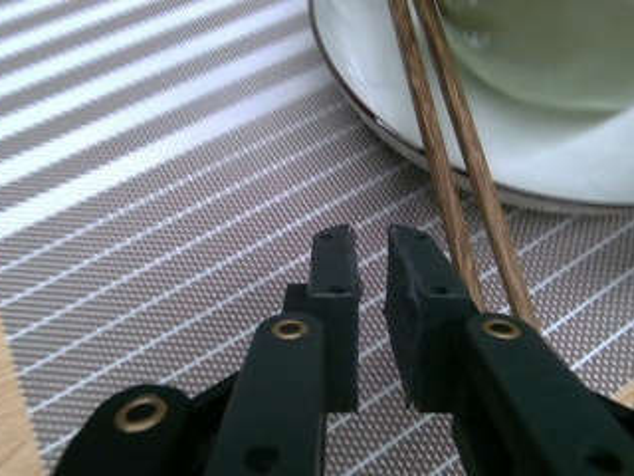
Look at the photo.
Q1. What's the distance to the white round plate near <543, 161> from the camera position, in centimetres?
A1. roughly 15.5 cm

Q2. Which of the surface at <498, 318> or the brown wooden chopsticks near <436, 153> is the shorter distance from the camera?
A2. the surface at <498, 318>

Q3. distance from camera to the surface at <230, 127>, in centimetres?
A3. roughly 17.4 cm

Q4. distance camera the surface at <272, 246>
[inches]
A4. roughly 6.0 in

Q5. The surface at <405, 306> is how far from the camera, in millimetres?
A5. roughly 86 mm

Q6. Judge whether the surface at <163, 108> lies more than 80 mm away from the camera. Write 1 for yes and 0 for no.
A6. 1

